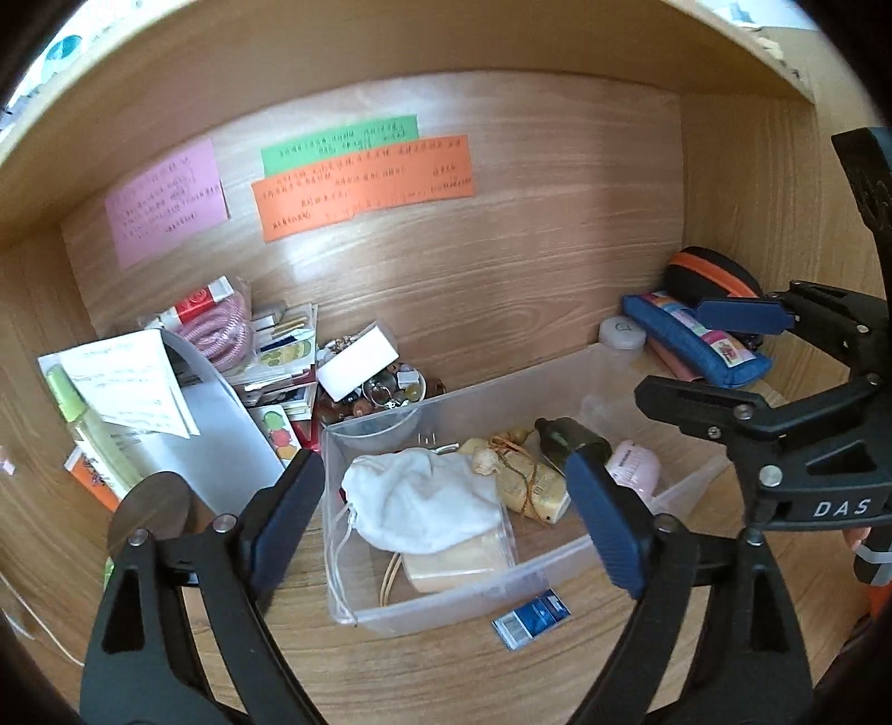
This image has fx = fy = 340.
Which one's nearer, the small blue packet seen at (530,617) or the white box seen at (360,368)?
small blue packet
I need to know which is nearer the camera, the dark green bottle seen at (569,441) or the white cloth pouch seen at (430,502).
white cloth pouch
Does the white box seen at (360,368) fit in 20 mm of space side to side?
no
Seen from the camera, which is farther off, the pink round fan seen at (636,466) or the blue pencil case seen at (697,346)?
blue pencil case
